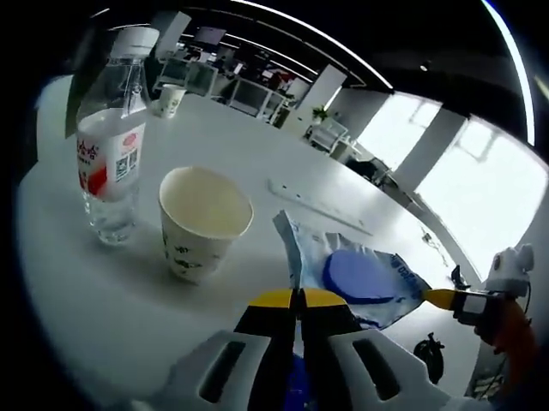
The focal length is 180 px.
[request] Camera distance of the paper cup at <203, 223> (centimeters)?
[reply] 14.6
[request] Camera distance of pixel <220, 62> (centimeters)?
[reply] 212.1
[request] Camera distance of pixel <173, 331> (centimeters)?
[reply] 9.4
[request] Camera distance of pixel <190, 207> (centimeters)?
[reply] 13.7
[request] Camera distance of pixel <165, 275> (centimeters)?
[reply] 12.4
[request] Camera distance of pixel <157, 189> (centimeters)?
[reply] 18.4
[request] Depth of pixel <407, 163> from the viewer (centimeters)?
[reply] 260.3
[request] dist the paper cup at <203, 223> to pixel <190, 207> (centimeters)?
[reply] 1.8
